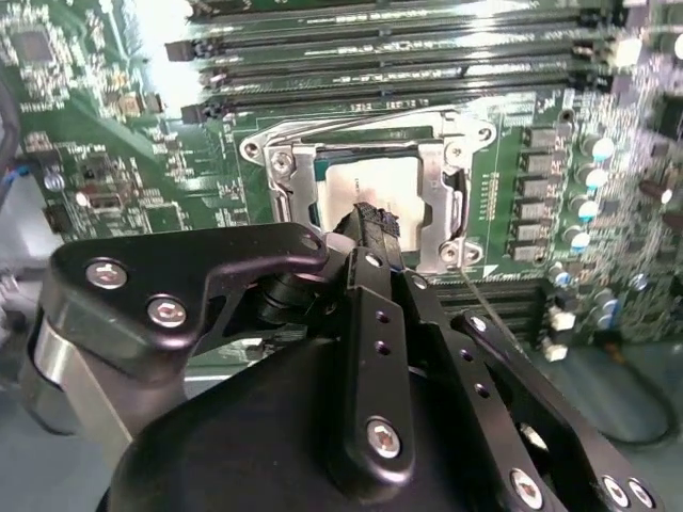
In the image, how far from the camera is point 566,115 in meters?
0.165

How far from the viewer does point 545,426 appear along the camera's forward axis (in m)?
0.093

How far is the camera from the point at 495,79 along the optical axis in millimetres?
158

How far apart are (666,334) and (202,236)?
244 millimetres

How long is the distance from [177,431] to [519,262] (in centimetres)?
17.9

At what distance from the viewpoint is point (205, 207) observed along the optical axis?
18.6 centimetres

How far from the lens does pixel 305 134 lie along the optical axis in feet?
0.549

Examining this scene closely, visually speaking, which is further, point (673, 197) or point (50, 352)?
point (673, 197)

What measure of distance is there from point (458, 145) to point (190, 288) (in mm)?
126

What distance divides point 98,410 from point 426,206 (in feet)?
0.461

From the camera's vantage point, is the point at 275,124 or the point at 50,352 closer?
the point at 50,352

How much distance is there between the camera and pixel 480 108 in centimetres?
16.3

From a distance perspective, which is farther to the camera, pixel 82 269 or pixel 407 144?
pixel 407 144

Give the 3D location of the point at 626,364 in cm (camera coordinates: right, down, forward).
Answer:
(14.5, 5.6, 21.1)

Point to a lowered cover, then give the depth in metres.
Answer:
(434, 176), 0.170 metres

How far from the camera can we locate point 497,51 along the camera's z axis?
152 mm

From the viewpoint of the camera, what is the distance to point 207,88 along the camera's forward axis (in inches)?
6.22

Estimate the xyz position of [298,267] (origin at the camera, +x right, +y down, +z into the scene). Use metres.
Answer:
(-0.010, 0.003, 0.103)
